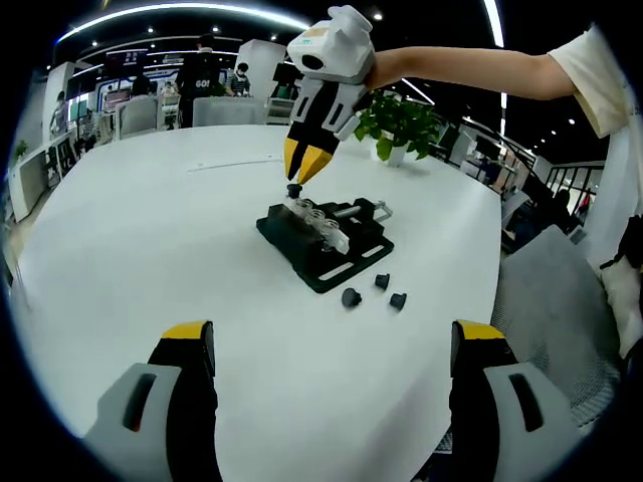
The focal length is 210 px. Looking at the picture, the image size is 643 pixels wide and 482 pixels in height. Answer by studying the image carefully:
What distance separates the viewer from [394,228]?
0.363m

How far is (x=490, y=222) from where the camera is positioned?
593 millimetres

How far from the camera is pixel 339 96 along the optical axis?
19.5 cm

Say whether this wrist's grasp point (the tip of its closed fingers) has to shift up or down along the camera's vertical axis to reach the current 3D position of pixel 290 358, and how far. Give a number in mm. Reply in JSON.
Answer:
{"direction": "down", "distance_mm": 42}

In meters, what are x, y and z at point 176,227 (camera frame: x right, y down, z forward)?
(-0.205, -0.007, 0.232)

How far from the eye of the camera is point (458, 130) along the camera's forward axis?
1.625m

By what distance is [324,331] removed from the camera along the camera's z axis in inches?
6.85

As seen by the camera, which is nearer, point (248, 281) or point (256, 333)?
point (256, 333)

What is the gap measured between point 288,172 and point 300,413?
239 mm

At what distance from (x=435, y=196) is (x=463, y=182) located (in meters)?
0.692

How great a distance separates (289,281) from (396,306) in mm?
117

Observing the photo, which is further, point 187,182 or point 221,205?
point 187,182

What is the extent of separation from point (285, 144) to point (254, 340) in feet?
0.695

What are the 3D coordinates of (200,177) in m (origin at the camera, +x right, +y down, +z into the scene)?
(-0.261, -0.113, 0.365)

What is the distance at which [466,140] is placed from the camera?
445.4cm

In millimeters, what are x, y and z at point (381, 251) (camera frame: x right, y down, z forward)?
(73, 26, 289)

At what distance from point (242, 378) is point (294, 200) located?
0.194 meters

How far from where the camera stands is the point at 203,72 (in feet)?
4.408

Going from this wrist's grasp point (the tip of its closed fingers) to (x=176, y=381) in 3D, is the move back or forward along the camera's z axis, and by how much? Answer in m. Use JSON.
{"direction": "back", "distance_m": 0.070}

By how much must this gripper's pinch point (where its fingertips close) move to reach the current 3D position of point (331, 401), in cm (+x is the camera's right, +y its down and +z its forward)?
(-0.2, 6.7, 0.5)

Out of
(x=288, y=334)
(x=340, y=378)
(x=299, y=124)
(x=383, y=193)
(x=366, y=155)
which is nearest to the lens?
(x=340, y=378)

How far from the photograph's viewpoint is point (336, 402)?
121 millimetres

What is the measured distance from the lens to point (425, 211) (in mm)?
477

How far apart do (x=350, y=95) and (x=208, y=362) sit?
0.246 metres

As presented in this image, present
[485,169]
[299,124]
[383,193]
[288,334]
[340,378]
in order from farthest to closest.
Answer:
1. [485,169]
2. [383,193]
3. [299,124]
4. [288,334]
5. [340,378]

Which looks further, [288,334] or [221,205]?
[221,205]

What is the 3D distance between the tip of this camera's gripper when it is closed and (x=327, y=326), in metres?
0.069
